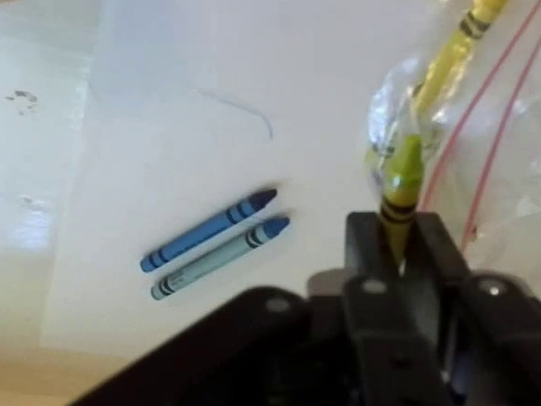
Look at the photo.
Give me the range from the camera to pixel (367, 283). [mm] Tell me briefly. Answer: It's roughly 129 mm from the lens.
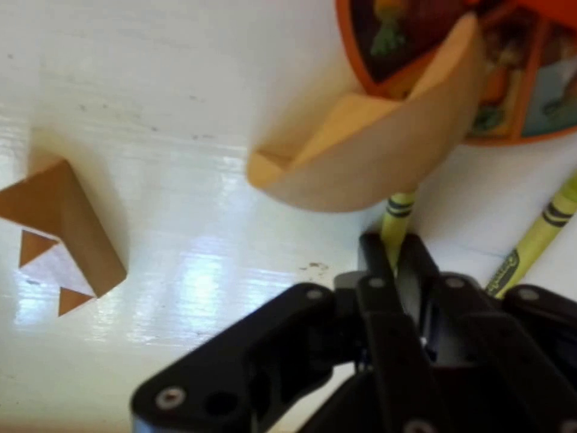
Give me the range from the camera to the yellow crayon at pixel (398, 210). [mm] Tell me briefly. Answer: It's roughly 146 mm from the lens.
